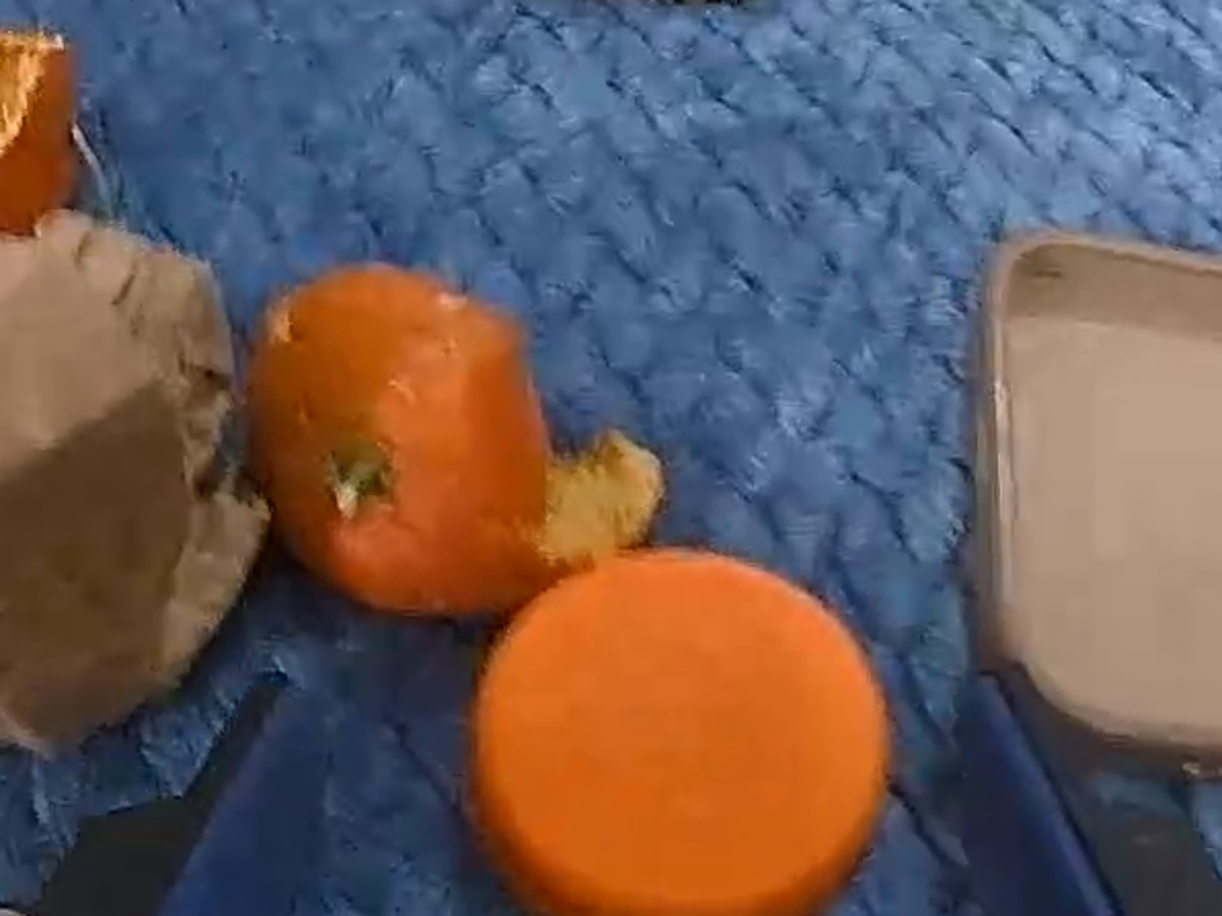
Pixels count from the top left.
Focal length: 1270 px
[request] To slide the orange peel near x=409, y=442 until it touches the round orange lid near x=680, y=730, which way, left or right, must the orange peel near x=409, y=442 be pushed as seen in the image?
[reply] right
[request] Facing the camera, which way do I nudge the round orange lid near x=680, y=730 so it gets nearer the crumpled brown paper scrap near x=40, y=514, my right or left?
[reply] right
[request] If a tool must reach the crumpled brown paper scrap near x=40, y=514 from the side not facing the orange peel near x=409, y=442, is that left or right, from the camera's view?
[reply] left
